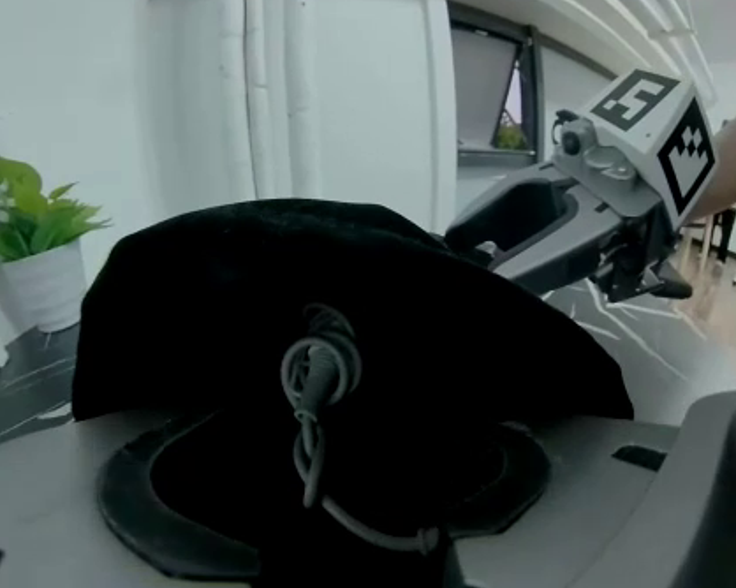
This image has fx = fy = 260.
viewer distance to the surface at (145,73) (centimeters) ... 46
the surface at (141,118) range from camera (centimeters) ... 49
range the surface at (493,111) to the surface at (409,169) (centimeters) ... 112
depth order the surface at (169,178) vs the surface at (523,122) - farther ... surface at (523,122)
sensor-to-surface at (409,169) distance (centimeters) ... 97
